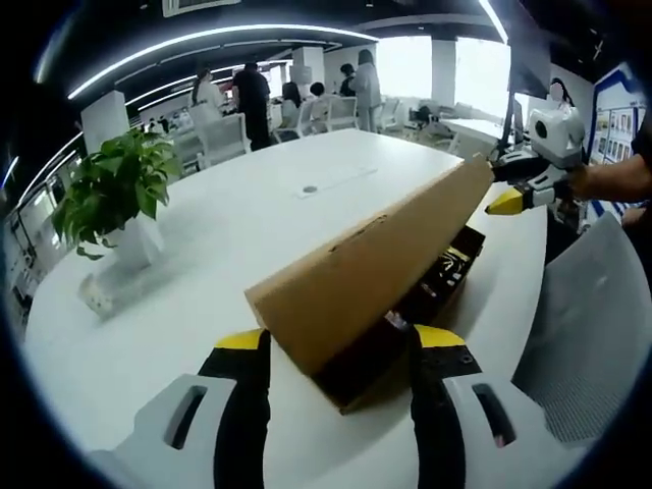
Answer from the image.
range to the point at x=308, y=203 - 52.7 centimetres
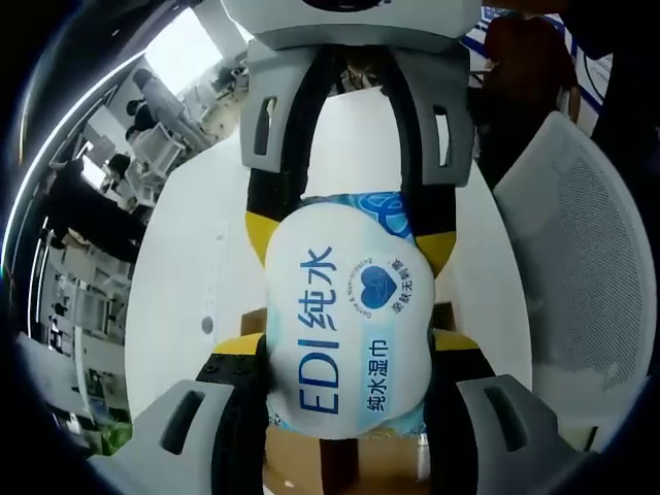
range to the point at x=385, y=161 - 43.0 centimetres
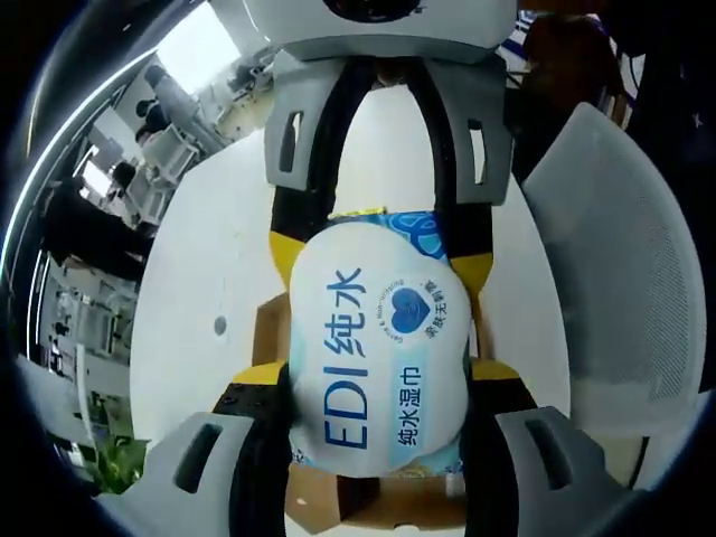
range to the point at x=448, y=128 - 7.4 centimetres
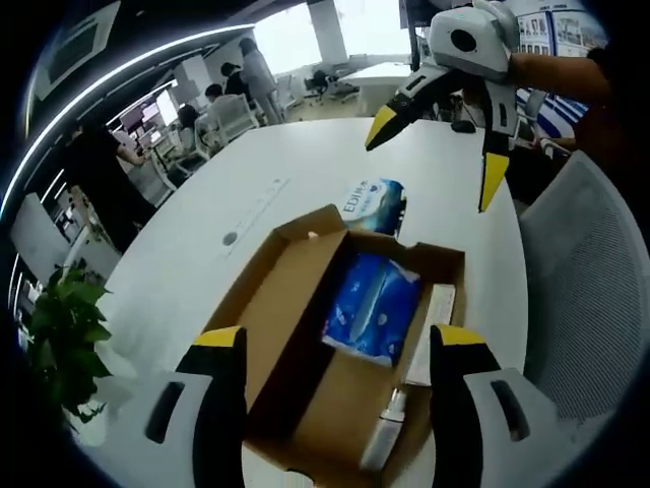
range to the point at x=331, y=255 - 26.1 centimetres
